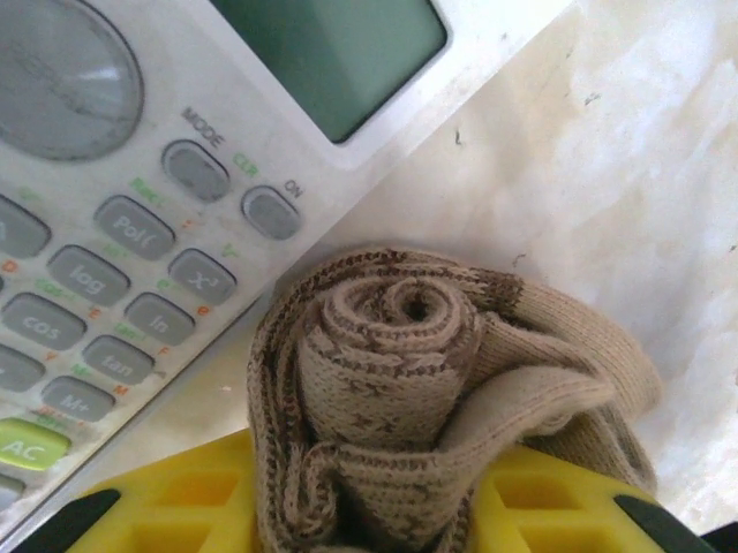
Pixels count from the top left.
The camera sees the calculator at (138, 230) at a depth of 2.4 inches.
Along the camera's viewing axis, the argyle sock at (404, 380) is 2.3 inches out.
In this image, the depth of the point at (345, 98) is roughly 2.5 inches.
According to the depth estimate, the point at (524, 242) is 4.2 inches from the camera.
